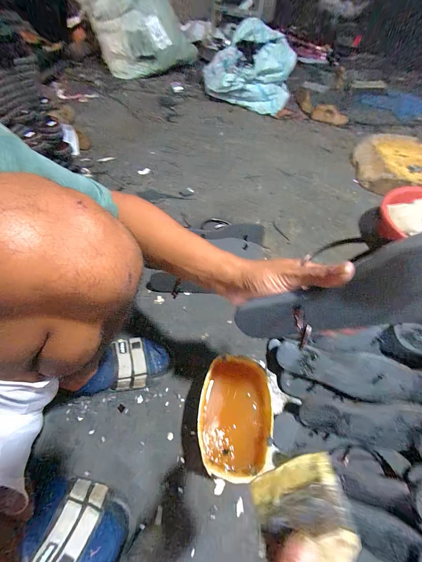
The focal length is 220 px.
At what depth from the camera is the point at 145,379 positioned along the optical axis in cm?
46.0

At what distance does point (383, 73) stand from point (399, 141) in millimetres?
1490

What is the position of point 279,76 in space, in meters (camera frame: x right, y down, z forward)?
(0.379, -1.142, 1.208)

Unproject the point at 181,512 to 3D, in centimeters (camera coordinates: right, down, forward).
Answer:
(-5.3, 41.1, 38.4)

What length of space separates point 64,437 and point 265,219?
83.9cm

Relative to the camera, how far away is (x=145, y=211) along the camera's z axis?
28.9 cm

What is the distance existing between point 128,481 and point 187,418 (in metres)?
0.142

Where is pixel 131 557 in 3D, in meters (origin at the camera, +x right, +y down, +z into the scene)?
(-0.128, 0.446, 0.350)

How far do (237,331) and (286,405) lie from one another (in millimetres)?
193

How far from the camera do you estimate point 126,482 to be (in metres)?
0.398

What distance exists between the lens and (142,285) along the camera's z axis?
2.017 ft

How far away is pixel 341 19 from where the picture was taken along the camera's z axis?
155.0 centimetres

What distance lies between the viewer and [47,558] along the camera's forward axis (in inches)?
12.48

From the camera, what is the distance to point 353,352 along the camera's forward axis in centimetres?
46.1

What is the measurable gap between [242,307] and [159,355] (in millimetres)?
308

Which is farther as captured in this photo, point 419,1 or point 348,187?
point 419,1

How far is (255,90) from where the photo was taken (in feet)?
4.151

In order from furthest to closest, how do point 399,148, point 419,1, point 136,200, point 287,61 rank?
point 419,1, point 287,61, point 399,148, point 136,200

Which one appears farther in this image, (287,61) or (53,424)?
(287,61)

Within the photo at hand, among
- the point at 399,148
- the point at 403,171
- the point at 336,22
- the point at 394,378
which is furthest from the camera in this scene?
the point at 336,22

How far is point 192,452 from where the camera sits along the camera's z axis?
16.88 inches

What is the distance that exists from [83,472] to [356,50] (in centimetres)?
286.2

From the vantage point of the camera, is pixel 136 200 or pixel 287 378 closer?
pixel 136 200
